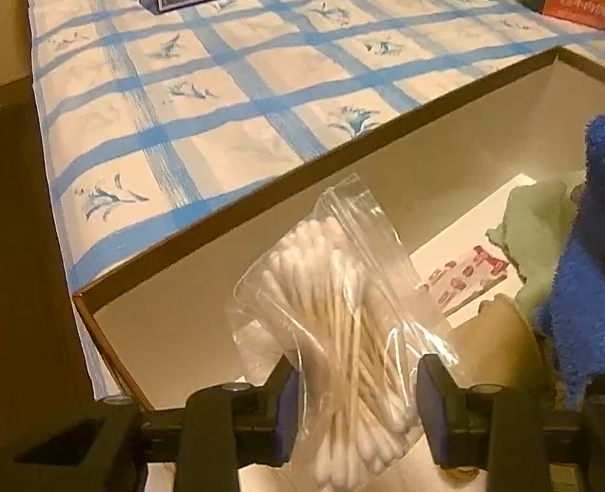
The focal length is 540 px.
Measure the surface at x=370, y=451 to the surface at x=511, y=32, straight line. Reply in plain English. Estimated: 64.4 cm.
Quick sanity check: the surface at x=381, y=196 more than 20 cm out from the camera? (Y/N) Y
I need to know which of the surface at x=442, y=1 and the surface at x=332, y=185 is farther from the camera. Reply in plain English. Farther: the surface at x=442, y=1
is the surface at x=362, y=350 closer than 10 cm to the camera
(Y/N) N
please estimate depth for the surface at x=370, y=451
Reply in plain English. Roughly 14.8 cm from the viewpoint.
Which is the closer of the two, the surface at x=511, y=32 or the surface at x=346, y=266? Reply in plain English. The surface at x=346, y=266 is nearer the lens.
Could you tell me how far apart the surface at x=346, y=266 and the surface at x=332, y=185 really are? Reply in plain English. ~8.6 cm
